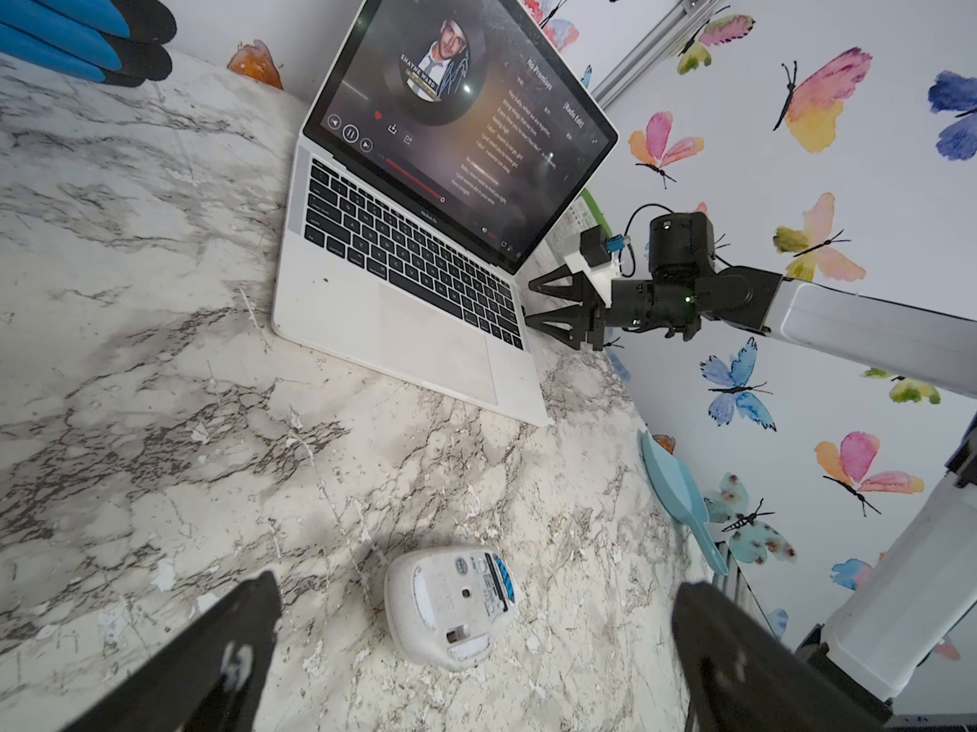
Relative to the gripper's fingertips, the more distant of the blue glove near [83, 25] and the silver laptop is the silver laptop.
In image coordinates, the white computer mouse lies on the following side of the gripper: left.
The vertical direction in the picture that takes the silver laptop to the white computer mouse is down.
toward the white computer mouse, the camera-relative depth direction for the silver laptop: closer
